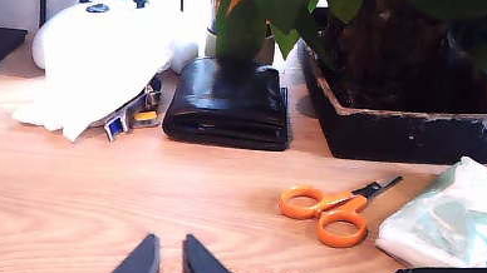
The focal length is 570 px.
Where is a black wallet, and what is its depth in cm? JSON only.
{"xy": [229, 102], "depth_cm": 43.9}
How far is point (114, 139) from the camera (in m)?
0.437
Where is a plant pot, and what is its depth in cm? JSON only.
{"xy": [406, 123], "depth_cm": 39.3}
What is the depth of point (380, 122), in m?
0.395
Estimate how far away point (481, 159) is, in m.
0.408
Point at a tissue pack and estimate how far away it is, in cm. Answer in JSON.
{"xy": [462, 216], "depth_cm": 31.8}
